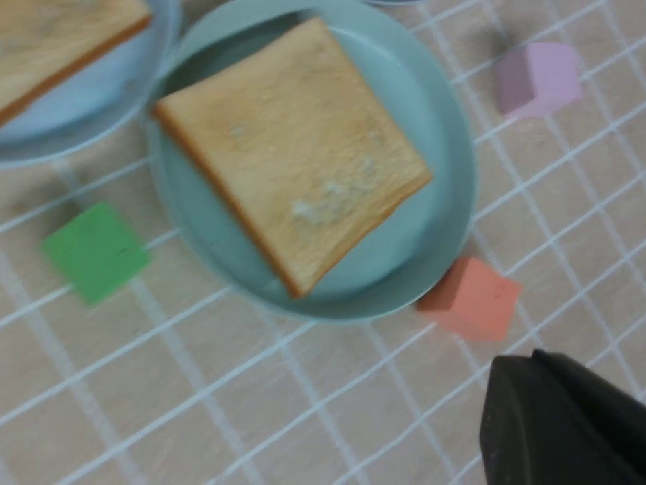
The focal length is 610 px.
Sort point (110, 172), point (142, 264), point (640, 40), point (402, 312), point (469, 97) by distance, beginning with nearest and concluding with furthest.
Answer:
1. point (142, 264)
2. point (110, 172)
3. point (402, 312)
4. point (469, 97)
5. point (640, 40)

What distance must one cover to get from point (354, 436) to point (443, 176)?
0.162m

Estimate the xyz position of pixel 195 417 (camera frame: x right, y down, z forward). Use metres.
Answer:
(-0.065, 0.090, 0.309)

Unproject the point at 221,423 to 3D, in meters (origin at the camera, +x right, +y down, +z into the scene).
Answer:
(-0.053, 0.094, 0.313)

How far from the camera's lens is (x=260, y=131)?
11.69 inches

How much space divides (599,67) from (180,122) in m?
0.342

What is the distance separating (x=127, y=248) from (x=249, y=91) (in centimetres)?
9.7

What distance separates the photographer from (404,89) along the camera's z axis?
0.377 m

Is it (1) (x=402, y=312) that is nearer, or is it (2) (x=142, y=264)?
(2) (x=142, y=264)

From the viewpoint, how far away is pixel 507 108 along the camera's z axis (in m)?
0.415

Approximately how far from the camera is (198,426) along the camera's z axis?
309 mm

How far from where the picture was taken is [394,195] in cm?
32.7

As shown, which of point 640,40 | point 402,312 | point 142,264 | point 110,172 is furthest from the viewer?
point 640,40

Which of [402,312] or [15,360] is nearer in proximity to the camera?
[15,360]

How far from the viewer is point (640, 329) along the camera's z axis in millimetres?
432

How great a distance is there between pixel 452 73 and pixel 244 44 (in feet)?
0.488

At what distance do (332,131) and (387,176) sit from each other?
38mm

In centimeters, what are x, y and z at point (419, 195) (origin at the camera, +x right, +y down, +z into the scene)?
(5.9, -2.9, 37.9)

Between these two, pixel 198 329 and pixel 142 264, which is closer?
pixel 142 264

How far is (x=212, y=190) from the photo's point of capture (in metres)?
0.326

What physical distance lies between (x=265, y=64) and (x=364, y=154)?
0.068 m

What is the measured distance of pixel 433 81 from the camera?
37.2 cm

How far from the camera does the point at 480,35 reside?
0.433 m
